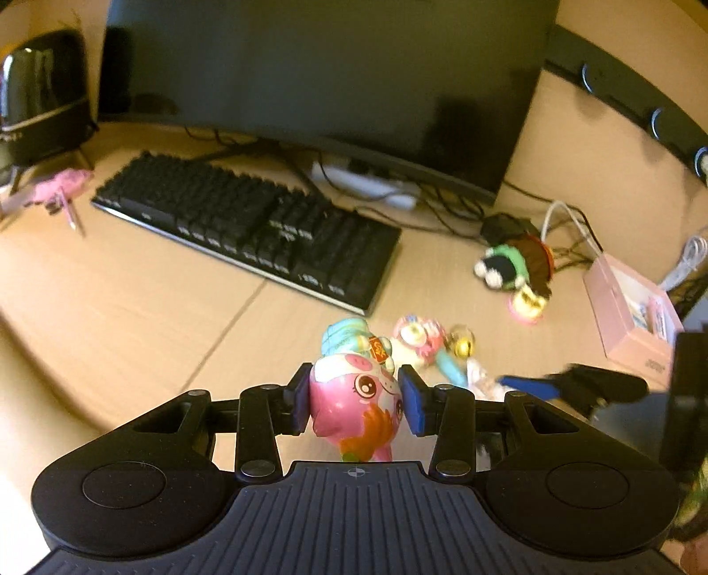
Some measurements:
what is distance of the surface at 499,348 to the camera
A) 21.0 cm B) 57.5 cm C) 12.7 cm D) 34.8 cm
D
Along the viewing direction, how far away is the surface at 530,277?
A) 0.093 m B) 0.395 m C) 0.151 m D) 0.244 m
B
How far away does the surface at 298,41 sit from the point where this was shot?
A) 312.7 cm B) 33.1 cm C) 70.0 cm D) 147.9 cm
B
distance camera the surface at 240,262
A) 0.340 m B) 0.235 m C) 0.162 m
A
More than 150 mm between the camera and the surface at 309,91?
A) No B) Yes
B
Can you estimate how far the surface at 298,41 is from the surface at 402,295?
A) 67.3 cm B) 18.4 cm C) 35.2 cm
C
